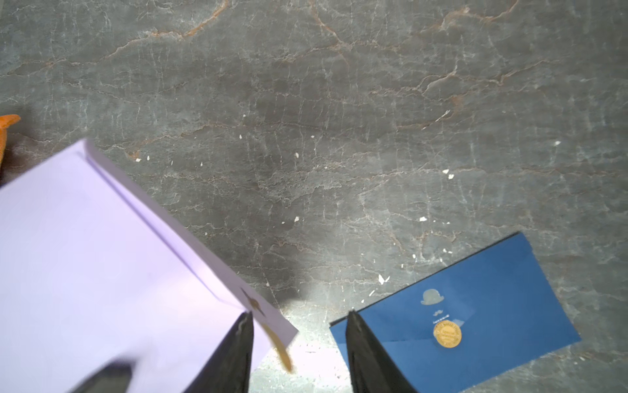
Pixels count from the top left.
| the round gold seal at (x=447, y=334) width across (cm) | 2.6 |
